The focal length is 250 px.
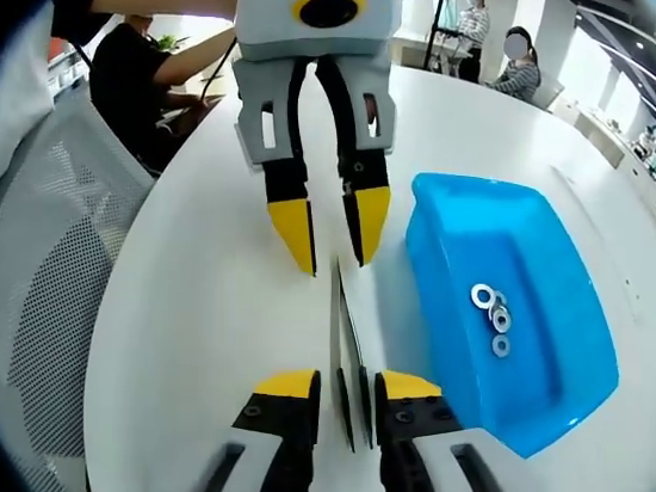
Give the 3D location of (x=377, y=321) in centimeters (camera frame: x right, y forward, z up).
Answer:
(2.9, 14.3, -4.5)

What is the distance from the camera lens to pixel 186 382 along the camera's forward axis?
0.117m

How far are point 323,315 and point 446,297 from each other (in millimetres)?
71

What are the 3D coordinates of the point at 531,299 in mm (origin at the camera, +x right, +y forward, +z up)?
(156, 144, -39)

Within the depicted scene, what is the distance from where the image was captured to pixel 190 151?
0.875ft

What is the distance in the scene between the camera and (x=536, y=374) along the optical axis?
0.110 m

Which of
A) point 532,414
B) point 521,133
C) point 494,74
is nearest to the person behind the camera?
point 532,414

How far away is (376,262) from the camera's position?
0.169m

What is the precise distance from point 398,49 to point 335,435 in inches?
120.30

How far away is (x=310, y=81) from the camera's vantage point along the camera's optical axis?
0.418 m

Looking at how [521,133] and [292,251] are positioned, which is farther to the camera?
[521,133]

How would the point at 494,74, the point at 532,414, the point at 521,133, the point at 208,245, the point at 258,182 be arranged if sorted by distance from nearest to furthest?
1. the point at 532,414
2. the point at 208,245
3. the point at 258,182
4. the point at 521,133
5. the point at 494,74

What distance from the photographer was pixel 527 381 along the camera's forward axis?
0.356 feet

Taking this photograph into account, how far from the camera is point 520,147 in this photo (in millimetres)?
305

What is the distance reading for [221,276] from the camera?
162 millimetres

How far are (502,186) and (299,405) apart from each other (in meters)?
0.184

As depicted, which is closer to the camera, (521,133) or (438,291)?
(438,291)

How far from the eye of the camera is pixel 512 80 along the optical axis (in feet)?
3.843

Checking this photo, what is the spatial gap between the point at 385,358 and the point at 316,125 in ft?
0.884

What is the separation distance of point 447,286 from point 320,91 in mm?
396

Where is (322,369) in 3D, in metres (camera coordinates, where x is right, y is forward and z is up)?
(-0.004, 0.126, -0.067)

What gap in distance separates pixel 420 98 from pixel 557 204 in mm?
297

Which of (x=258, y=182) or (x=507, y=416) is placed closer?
(x=507, y=416)
